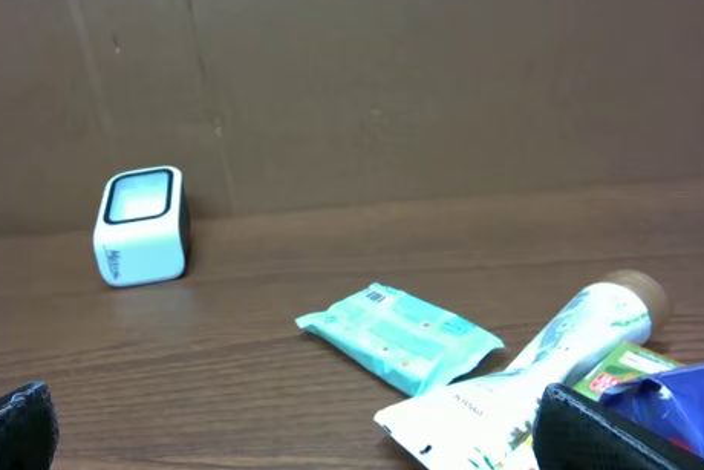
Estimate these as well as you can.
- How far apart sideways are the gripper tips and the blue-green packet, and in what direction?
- 8.5 centimetres right.
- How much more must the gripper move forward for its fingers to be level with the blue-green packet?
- Approx. 21.5 centimetres.
